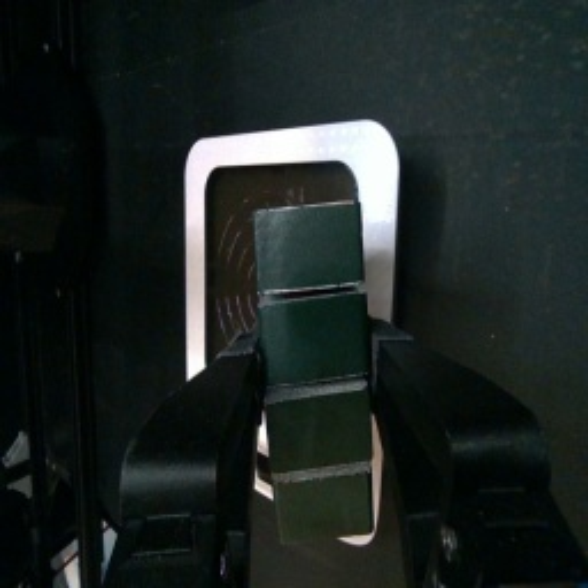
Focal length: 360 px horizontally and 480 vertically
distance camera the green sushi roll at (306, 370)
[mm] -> 121 millimeters, roughly.
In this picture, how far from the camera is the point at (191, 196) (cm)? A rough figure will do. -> That's 29 centimeters.
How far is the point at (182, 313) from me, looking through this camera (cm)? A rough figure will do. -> It's 36 centimeters away.
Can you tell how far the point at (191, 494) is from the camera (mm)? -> Roughly 71 millimeters from the viewpoint.
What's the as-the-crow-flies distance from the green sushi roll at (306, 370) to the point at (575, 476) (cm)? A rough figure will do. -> Around 14 centimeters.
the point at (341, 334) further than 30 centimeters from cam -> No
